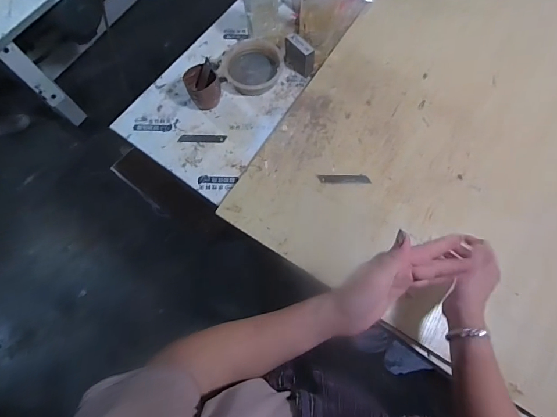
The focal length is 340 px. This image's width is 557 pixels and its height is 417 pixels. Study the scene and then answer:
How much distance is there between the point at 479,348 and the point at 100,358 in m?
1.54

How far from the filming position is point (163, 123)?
730 mm

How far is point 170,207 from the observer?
55.63 inches

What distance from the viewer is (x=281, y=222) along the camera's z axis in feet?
2.11

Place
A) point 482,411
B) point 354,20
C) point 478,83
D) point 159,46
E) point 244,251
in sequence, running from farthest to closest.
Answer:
1. point 159,46
2. point 244,251
3. point 354,20
4. point 478,83
5. point 482,411

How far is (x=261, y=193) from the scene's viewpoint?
2.161ft

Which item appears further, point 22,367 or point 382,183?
point 22,367

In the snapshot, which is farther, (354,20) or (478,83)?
(354,20)

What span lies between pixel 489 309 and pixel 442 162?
28.4 centimetres

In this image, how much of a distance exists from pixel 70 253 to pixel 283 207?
1.36 m

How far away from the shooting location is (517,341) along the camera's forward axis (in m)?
0.57

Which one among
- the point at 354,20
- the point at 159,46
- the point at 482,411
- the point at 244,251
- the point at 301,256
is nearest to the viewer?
the point at 482,411

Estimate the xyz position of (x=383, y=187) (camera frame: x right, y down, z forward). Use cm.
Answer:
(20.1, -4.1, 65.2)

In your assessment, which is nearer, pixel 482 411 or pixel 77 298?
pixel 482 411

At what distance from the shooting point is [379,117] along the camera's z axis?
699mm

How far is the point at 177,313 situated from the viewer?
1.48 meters

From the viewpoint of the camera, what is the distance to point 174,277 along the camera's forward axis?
58.31 inches

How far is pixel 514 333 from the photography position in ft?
1.88

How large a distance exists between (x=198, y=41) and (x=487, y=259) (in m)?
0.73

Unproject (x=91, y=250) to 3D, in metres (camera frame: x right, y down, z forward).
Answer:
(-0.843, 0.187, 1.538)

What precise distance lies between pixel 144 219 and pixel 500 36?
52.32 inches

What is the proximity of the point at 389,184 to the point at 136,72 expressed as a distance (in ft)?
4.98

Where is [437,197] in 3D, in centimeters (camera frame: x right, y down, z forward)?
(30.4, -2.2, 65.3)
